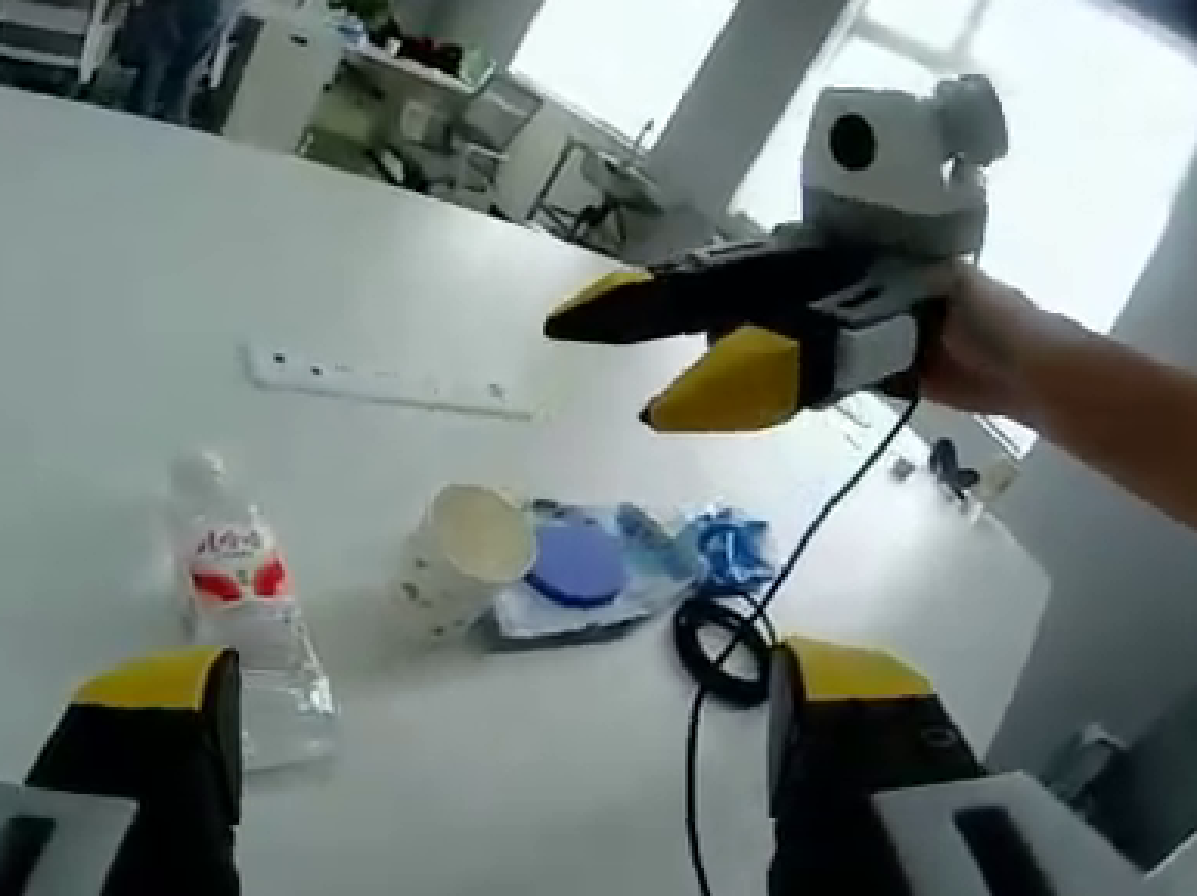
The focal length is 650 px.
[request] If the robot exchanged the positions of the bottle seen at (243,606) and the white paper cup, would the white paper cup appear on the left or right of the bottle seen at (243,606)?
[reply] left
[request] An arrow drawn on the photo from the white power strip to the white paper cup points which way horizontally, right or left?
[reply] right
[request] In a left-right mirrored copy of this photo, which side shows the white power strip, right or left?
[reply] right
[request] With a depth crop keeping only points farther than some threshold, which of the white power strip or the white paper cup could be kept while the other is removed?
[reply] the white power strip
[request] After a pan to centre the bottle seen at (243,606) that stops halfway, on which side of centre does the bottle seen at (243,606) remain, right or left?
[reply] left
